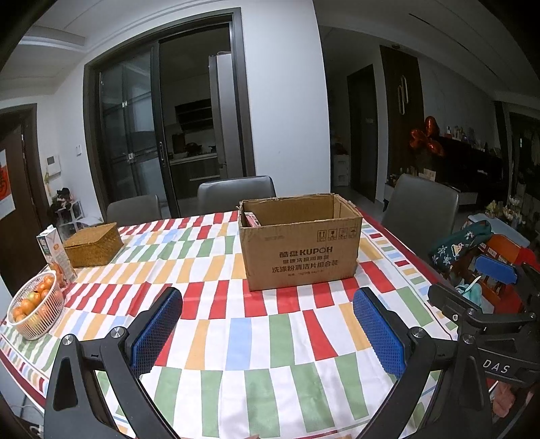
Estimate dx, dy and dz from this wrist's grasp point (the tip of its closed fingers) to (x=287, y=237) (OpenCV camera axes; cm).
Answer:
(3.7, -2.0, 24.2)

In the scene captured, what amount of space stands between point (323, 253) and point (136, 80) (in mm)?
2030

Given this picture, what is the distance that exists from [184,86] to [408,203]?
149.65 inches

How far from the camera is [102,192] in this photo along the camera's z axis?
154.5 cm

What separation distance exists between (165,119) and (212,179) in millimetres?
1499

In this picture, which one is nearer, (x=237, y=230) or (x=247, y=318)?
(x=247, y=318)

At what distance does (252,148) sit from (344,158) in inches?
101.45

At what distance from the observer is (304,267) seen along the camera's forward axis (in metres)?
0.409

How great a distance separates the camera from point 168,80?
2684 millimetres

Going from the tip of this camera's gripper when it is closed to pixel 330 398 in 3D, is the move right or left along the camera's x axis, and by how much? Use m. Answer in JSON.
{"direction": "right", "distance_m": 0.088}

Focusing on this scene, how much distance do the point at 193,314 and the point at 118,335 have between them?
349 millimetres

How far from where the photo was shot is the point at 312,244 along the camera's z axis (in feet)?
1.256

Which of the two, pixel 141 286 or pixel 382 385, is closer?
pixel 382 385

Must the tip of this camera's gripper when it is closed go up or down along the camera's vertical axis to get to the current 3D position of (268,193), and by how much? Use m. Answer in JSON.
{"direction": "up", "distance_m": 0.207}

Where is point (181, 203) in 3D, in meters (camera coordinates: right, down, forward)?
(-1.515, -0.464, 3.431)

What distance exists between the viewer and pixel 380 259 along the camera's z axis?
480mm

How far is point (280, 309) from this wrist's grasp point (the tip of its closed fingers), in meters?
0.276

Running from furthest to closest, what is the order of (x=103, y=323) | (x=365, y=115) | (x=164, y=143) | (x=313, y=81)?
(x=365, y=115)
(x=164, y=143)
(x=313, y=81)
(x=103, y=323)

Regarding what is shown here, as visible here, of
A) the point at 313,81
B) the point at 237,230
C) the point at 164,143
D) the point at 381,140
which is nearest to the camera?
the point at 237,230

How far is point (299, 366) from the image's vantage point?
0.871ft

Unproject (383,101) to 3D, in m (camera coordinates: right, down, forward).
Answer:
(1.520, -1.680, 2.032)

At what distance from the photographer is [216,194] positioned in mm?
965

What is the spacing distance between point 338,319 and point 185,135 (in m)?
4.049

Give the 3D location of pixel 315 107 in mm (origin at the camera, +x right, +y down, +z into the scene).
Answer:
(362, -928, 1357)

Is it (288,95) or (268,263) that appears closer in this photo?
(268,263)

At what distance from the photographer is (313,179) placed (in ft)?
5.308

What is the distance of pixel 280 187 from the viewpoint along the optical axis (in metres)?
1.631
